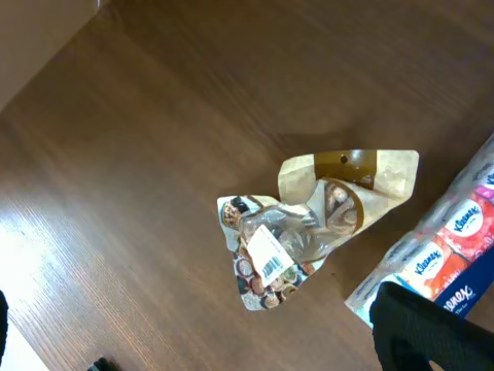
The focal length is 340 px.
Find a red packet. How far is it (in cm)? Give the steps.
Position in the image: (477, 227)
Edge pixels: (456, 210), (492, 245)
Size in pixels = √((492 - 456)² + (245 - 210)²) = 50 px
Actual size ≈ 4.4 cm
Distance from the camera = focal length × actual size / size in pixels = 340 × 4.4 / 50 = 29.9 cm
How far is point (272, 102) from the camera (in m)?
0.427
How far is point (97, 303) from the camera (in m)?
0.413
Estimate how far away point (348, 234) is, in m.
0.323
